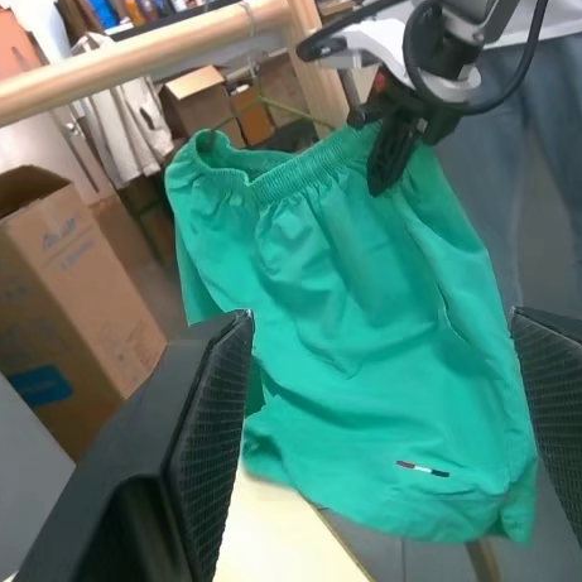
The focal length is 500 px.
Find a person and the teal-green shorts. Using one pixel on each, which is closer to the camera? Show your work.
Person: pixel (571, 140), depth ~ 104.1 cm
Teal-green shorts: pixel (368, 344), depth ~ 43.5 cm
Compare the depths: 43.5 < 104.1
Closer: teal-green shorts
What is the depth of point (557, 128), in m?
1.041
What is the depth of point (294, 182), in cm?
42.7
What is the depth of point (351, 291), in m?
0.445
